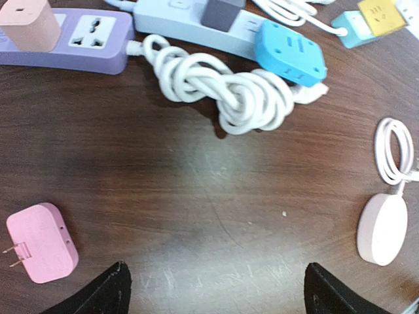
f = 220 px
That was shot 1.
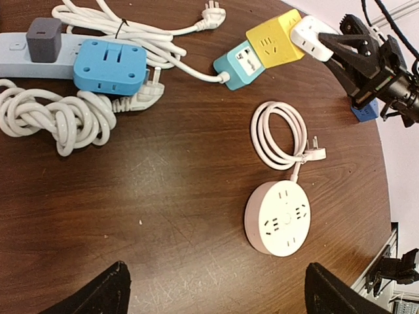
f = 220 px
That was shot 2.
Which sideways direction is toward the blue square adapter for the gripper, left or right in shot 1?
right

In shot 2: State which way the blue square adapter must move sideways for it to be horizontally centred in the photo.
right

